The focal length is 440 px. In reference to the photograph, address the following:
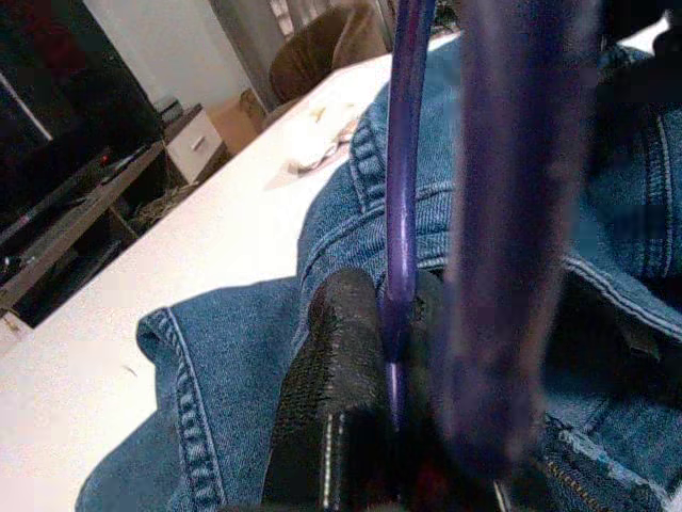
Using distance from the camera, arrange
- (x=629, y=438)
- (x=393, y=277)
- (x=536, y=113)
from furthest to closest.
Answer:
1. (x=629, y=438)
2. (x=393, y=277)
3. (x=536, y=113)

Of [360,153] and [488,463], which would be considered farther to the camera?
[360,153]

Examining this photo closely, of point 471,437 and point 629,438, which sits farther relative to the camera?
point 629,438

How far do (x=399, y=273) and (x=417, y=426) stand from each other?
0.03 m

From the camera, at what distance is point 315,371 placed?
0.202 ft

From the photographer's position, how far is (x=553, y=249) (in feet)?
0.20

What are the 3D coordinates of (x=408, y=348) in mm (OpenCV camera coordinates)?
(12, 15, 73)

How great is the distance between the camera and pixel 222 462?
139 millimetres

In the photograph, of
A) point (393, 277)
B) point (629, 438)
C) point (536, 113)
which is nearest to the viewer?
point (536, 113)

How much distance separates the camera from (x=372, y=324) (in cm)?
7.1

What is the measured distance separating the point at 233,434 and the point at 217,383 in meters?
0.02

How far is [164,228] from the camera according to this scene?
0.65 meters

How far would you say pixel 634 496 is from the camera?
0.12 m

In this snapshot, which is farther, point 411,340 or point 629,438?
point 629,438

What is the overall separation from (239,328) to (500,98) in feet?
0.48

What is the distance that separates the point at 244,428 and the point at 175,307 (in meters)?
0.07

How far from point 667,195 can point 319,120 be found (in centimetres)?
51.1

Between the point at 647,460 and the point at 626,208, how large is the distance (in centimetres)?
9.0

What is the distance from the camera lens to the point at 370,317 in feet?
0.24

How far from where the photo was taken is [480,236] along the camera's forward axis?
61mm

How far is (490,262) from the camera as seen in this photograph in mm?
62

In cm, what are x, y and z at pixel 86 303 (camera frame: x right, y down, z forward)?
(-33.0, 5.6, 55.7)

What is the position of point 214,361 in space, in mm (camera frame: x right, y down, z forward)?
(-48, 39, 166)
